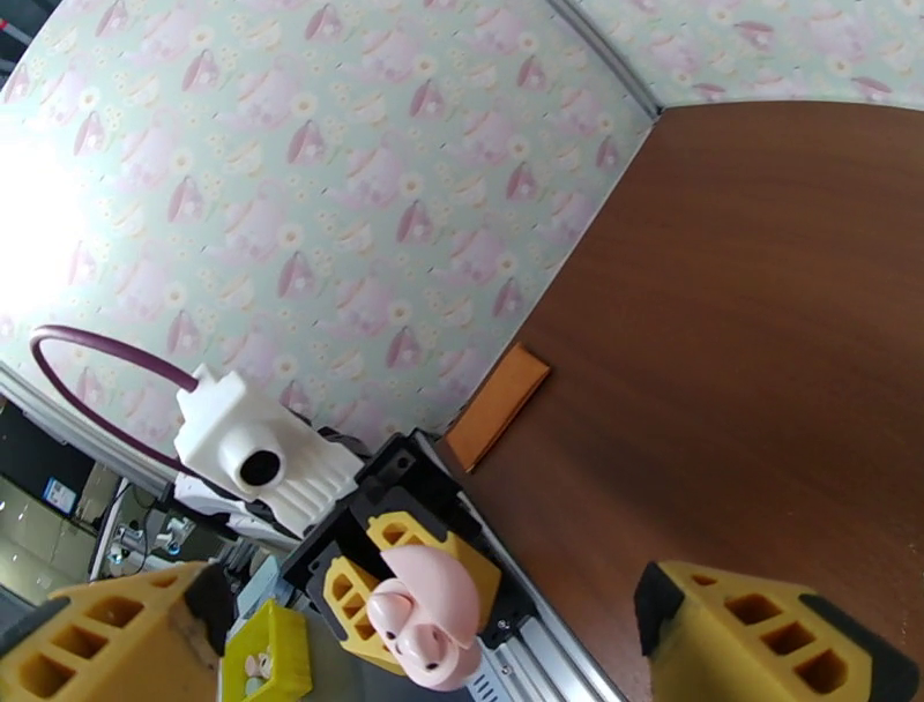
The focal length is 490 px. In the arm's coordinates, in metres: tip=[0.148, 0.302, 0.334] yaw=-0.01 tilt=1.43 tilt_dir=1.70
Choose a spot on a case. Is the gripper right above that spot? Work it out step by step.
Case: pixel (425, 618)
Spot straight below the gripper: (759, 664)
Offset right in the image: about -0.044 m
Offset up in the image: about 0.015 m
Image right, in the arm's axes = (cos(yaw), sin(yaw)) = (cos(-0.01), sin(-0.01)) = (1.000, -0.010)
Image up, in the arm's axes = (-sin(yaw), cos(yaw)) = (0.010, 1.000)
Move = offset right * image right + offset up * image up = -0.044 * (1.000, -0.010) + 0.015 * (0.010, 1.000) = (-0.044, 0.015) m
New position = tip + move = (0.148, 0.302) + (-0.044, 0.015) = (0.104, 0.317) m
Distance to move = sqrt((-0.044)^2 + 0.015^2) = 0.046 m
Lined up (within 0.02 m)? 0.046 >= 0.02, so no
